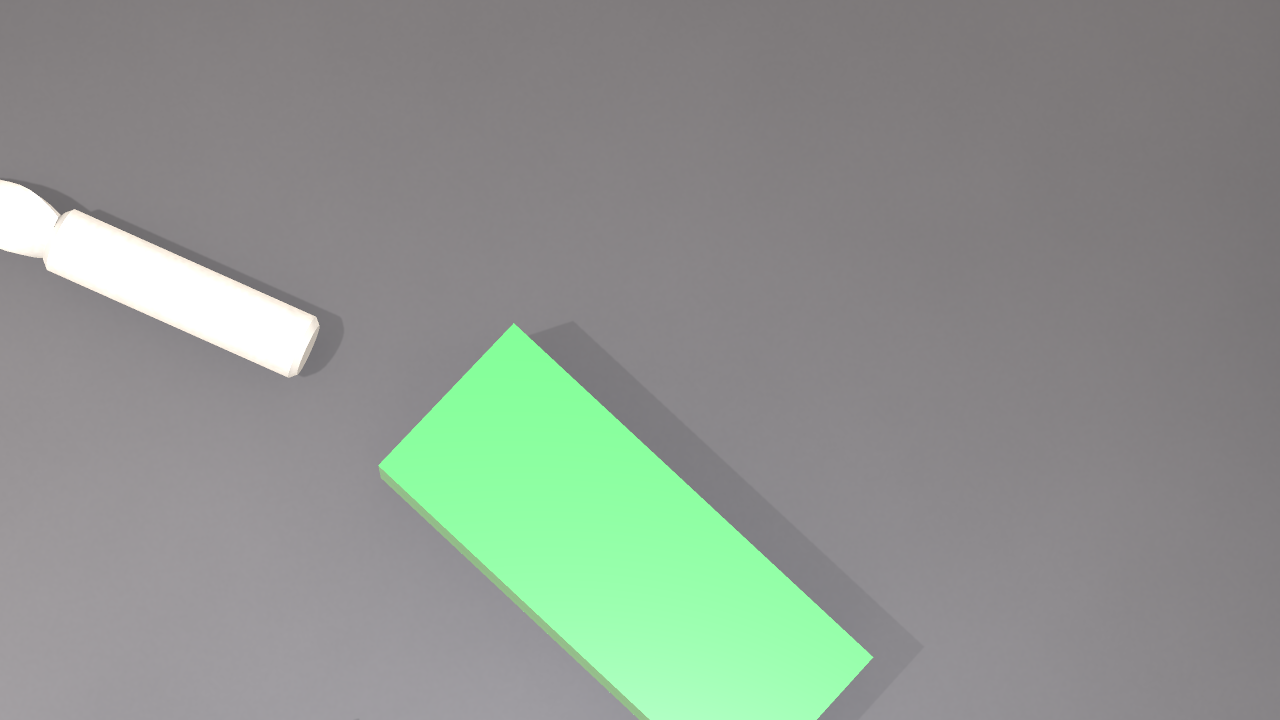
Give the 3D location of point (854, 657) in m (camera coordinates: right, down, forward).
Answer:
(0.028, 0.039, 0.391)

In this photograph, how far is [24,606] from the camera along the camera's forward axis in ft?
1.316

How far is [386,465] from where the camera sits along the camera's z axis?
0.391 meters

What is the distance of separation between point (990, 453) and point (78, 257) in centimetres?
12.7

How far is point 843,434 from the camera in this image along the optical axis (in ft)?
1.350

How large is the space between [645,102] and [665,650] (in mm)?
79

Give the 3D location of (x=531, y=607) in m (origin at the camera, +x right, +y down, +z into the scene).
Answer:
(-0.014, 0.032, 0.389)

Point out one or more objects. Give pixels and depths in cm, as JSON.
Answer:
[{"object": "block", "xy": [615, 549], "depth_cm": 39.1}]

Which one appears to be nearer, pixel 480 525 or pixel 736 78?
pixel 480 525

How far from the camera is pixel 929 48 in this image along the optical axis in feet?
1.378

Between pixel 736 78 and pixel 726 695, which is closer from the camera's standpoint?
pixel 726 695

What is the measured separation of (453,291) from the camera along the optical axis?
0.411 metres

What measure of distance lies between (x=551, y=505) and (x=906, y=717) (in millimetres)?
58

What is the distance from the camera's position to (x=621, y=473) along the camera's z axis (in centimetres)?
39.3

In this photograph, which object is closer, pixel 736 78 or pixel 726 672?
pixel 726 672

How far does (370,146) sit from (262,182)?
16mm

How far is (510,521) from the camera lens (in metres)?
0.391

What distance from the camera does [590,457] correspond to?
1.289 ft
